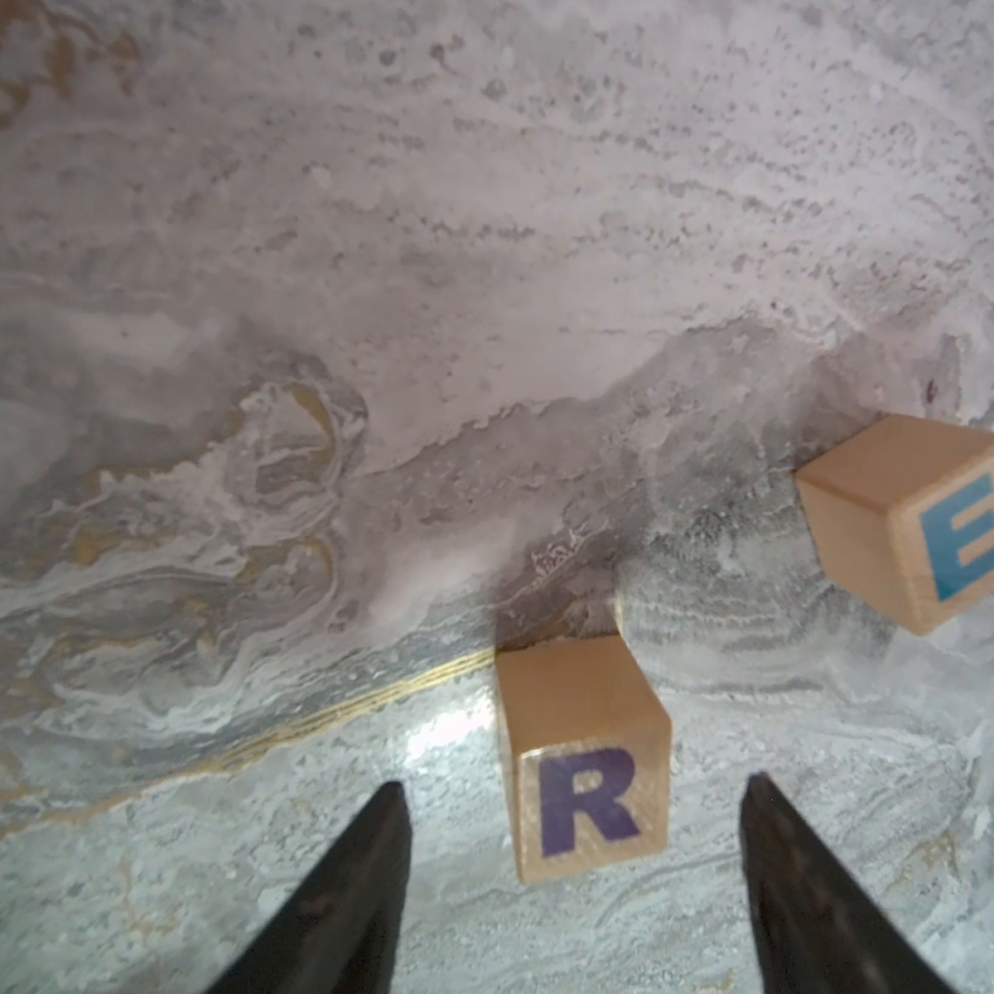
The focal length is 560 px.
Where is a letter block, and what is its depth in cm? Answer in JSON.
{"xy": [586, 726], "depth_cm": 10.1}
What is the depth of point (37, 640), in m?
0.100
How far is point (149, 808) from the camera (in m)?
0.113
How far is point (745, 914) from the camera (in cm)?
16.2
